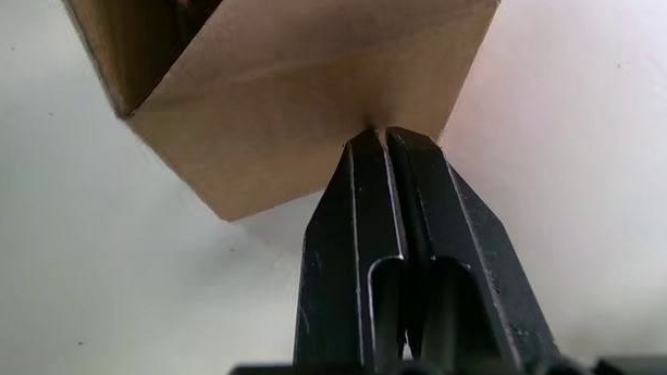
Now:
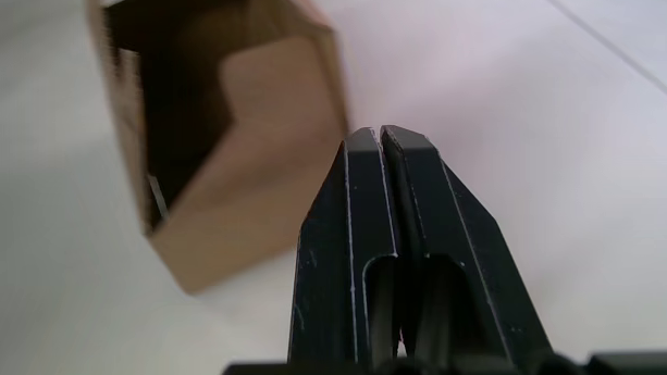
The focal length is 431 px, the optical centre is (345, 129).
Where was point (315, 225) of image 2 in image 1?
on the gripper
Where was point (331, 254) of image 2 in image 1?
on the gripper
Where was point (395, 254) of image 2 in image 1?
on the gripper
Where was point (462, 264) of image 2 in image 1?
on the gripper
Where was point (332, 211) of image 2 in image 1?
on the gripper
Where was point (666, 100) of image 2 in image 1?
out of view
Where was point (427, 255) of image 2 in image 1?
on the gripper
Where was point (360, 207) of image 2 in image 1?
on the gripper
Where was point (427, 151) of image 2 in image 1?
on the gripper
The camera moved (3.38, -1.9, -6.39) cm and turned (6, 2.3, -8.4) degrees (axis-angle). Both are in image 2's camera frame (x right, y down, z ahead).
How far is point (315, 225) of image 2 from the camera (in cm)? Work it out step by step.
In image 1: it moves with the camera, so can't triangulate
Depth ≈ 6.5 cm
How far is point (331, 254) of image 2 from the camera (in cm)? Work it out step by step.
In image 1: it moves with the camera, so can't triangulate
Depth ≈ 6.0 cm
